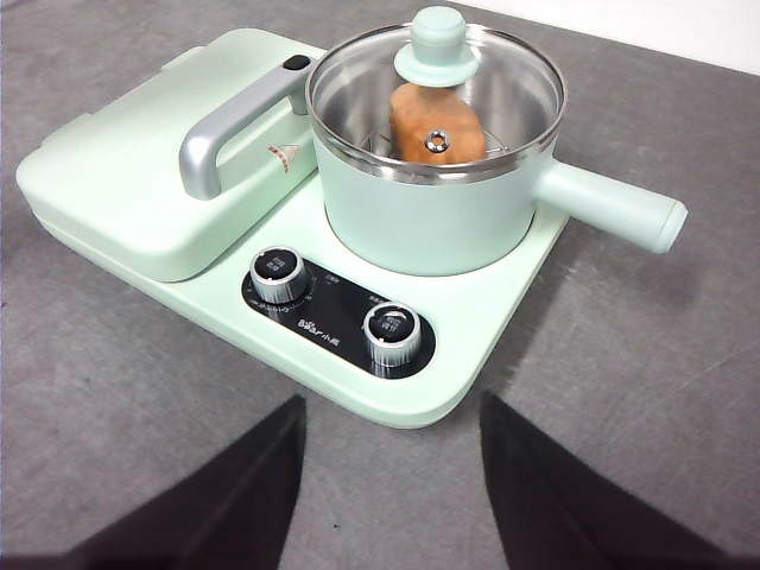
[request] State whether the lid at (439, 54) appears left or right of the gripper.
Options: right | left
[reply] right
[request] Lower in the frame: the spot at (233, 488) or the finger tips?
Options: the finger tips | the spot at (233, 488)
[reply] the spot at (233, 488)
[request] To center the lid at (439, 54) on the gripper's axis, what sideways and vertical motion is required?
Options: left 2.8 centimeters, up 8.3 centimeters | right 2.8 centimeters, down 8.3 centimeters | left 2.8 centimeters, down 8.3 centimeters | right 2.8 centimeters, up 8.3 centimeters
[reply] right 2.8 centimeters, up 8.3 centimeters
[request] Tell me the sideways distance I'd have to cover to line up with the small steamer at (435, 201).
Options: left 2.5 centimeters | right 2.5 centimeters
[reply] right 2.5 centimeters
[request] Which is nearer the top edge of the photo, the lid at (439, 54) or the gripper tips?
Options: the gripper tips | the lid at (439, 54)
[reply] the lid at (439, 54)
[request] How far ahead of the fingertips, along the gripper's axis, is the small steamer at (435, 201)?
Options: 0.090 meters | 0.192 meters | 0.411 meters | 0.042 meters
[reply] 0.192 meters
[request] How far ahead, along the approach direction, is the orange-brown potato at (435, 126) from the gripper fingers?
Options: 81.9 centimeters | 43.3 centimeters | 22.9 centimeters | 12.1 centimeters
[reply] 22.9 centimeters
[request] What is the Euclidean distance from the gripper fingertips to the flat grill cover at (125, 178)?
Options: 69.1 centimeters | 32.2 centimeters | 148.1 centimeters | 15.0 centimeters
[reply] 32.2 centimeters
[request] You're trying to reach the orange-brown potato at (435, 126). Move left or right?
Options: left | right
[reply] right
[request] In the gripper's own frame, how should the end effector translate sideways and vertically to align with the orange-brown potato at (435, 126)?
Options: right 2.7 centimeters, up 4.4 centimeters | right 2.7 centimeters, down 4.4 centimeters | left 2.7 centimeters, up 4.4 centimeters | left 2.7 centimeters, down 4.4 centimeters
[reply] right 2.7 centimeters, up 4.4 centimeters
